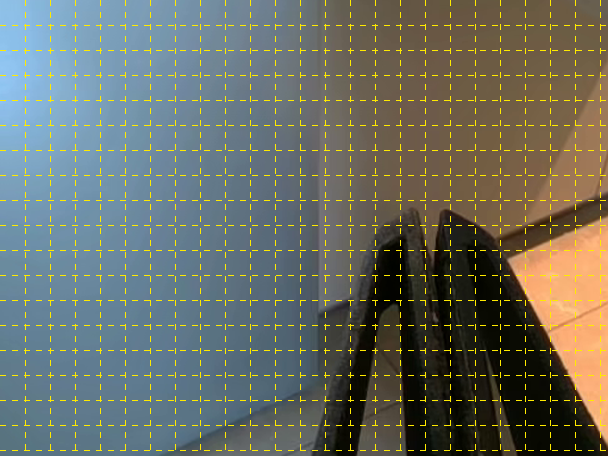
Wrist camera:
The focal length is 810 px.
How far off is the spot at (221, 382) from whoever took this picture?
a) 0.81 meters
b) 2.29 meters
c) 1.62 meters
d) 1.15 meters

d

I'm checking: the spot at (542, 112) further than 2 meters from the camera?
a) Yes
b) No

b

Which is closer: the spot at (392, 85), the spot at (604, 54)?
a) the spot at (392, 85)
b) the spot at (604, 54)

a

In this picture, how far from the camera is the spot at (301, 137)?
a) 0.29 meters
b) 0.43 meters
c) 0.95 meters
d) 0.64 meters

c

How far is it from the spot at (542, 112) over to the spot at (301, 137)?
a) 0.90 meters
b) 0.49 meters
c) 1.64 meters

b

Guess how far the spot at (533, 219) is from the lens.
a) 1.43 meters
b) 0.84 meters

a

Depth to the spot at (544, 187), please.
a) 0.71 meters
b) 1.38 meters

b

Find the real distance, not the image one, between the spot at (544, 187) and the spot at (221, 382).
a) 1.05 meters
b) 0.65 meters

b

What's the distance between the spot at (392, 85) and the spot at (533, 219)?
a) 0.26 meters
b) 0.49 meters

b

